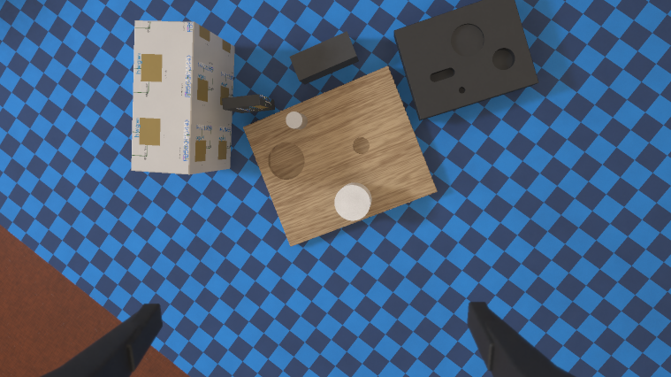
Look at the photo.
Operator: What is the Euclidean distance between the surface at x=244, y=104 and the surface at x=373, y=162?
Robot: About 13.6 cm
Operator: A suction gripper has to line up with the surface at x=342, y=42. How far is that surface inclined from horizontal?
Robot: About 0°
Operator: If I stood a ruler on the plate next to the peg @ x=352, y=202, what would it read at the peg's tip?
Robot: About 2.8 cm
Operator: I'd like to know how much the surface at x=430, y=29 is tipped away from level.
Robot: About 0°
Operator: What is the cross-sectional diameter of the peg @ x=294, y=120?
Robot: About 1.6 cm
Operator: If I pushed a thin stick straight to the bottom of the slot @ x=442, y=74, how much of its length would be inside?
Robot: About 1.0 cm
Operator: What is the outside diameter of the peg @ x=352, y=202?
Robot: About 3.4 cm
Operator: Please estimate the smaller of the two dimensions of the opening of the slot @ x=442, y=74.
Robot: About 0.9 cm
